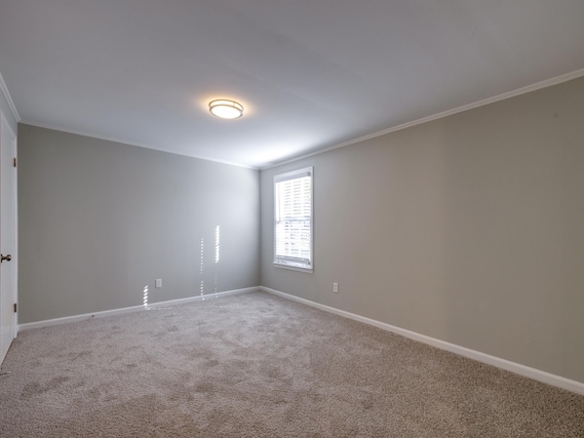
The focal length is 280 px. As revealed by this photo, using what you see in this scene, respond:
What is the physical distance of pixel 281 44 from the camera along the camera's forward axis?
1907mm

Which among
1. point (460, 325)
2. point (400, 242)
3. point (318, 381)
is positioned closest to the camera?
point (318, 381)

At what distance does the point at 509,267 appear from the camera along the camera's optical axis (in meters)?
2.58

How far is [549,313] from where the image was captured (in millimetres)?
2362

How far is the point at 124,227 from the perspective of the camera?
13.2 feet

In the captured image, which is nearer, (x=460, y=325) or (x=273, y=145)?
(x=460, y=325)

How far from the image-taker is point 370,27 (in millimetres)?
1741

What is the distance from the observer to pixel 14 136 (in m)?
3.08

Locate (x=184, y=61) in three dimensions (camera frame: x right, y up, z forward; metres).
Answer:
(-0.80, 1.17, 2.09)

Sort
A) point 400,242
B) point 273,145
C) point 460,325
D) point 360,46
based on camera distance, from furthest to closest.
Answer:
point 273,145 → point 400,242 → point 460,325 → point 360,46

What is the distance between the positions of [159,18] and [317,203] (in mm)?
3157

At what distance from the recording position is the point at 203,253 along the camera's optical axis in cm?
481

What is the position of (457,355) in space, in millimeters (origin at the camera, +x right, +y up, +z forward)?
(1616, -1338, 2816)

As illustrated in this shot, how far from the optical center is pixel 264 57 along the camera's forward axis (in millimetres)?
2060

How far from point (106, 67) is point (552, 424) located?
157 inches

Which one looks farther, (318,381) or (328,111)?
(328,111)

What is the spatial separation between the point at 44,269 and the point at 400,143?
15.0 feet

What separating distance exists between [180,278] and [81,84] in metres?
2.98

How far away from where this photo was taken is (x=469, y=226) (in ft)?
9.27

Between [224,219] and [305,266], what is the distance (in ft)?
5.55

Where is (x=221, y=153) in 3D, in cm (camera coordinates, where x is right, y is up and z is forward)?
(-116, 108, 465)

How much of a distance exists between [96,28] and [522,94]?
3.32 metres

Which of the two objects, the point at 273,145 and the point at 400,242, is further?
the point at 273,145
